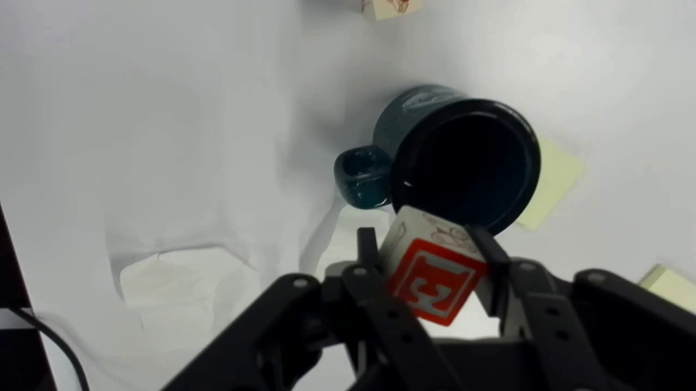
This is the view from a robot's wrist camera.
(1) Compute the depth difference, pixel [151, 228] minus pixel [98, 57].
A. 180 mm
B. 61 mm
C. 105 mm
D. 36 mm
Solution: B
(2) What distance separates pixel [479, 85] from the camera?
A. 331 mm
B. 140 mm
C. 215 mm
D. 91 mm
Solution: A
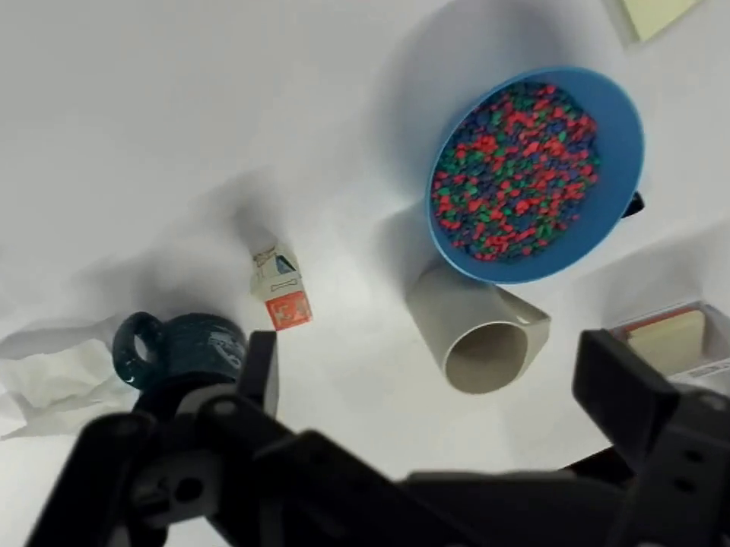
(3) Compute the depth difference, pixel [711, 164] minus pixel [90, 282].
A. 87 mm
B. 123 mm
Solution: A
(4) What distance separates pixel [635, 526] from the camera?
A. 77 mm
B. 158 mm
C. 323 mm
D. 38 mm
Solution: A
